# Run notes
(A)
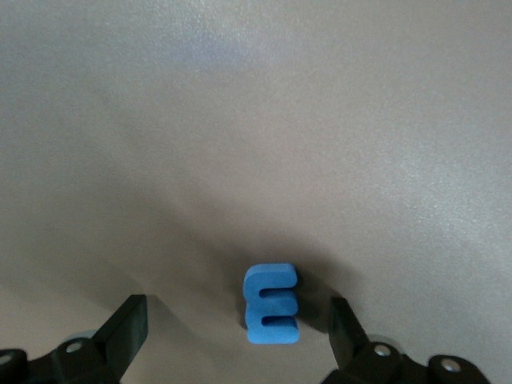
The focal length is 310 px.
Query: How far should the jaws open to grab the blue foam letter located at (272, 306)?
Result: 2.3 cm
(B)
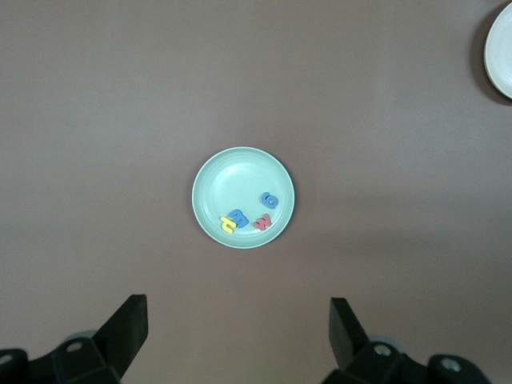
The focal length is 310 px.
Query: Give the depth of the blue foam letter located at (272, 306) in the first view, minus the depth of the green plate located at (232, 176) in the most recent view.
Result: -48.5 cm
